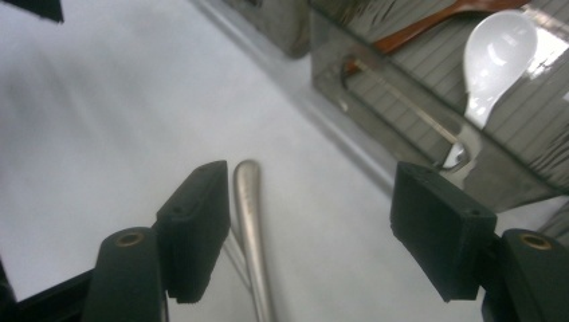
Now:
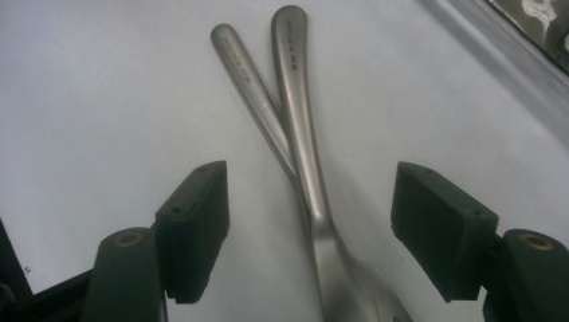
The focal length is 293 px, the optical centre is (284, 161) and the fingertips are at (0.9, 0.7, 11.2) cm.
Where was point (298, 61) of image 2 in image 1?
[252, 205]
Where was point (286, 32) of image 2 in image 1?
[243, 183]
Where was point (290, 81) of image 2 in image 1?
[248, 219]
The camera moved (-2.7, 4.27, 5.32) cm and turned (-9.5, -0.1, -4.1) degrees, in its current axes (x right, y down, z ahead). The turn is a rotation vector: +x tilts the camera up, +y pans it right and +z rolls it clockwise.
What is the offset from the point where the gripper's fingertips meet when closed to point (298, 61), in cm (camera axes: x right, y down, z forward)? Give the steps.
Match in image 1: (252, 205)
Lens distortion: small
With the camera's turn undone = (252, 205) rotated by (9.5, 0.1, 4.1) degrees = (252, 154)
Disparity in y = 154 - 61 = 93 px
Pixels from centre = 154 - 161 = -7 px
Depth = (focal length · move down - pixels from centre · move ahead) / disparity = (293 · 4.27 - (-7) · 5.32) / 93 = (1251.11 - (-37.24)) / 93 = 1288.35 / 93 = 13.9 cm
Right of the camera = (x - centre x) · depth / focal length = (298 - 284) · 13.9 / 293 = 0.7 cm
Down from the camera = (y - centre y) · depth / focal length = (61 - 161) · 13.9 / 293 = -4.7 cm
Offset = (right, down, depth) - fingertips = (0.7, -4.7, 13.9) - (0.9, 0.7, 11.2) = (-0.2, -5.4, 2.7) cm
Between the fingers? no
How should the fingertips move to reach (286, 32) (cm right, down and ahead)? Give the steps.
Match in image 1: (243, 183)
Lens distortion: small
With the camera's turn undone = (243, 183) rotated by (9.5, 0.1, 4.1) degrees = (244, 131)
Disparity in y = 131 - 32 = 99 px
Pixels from centre = 131 - 161 = -30 px
Depth = (focal length · move down - pixels from centre · move ahead) / disparity = (293 · 4.27 - (-30) · 5.32) / 99 = (1251.11 - (-159.6)) / 99 = 1410.71 / 99 = 14.2 cm
Right of the camera = (x - centre x) · depth / focal length = (286 - 284) · 14.2 / 293 = 0.1 cm
Down from the camera = (y - centre y) · depth / focal length = (32 - 161) · 14.2 / 293 = -6.3 cm
Offset = (right, down, depth) - fingertips = (0.1, -6.3, 14.2) - (0.9, 0.7, 11.2) = (-0.8, -7.0, 3.0) cm
Between the fingers? no
